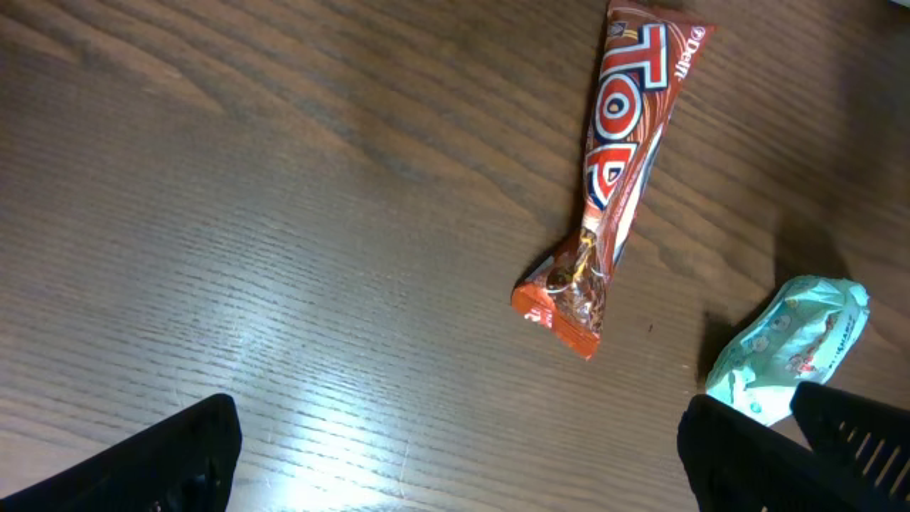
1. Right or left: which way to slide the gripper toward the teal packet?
I'm going with right.
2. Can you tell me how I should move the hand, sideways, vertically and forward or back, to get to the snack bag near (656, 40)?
Travel 0.092m right, 0.069m up and 0.167m forward.
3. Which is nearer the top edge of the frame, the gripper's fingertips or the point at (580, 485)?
The gripper's fingertips are nearer the top of the frame than the point at (580, 485).
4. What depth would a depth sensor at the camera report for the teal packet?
About 0.261m.
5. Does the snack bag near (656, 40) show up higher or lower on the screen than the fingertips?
The snack bag near (656, 40) is higher in the shot.
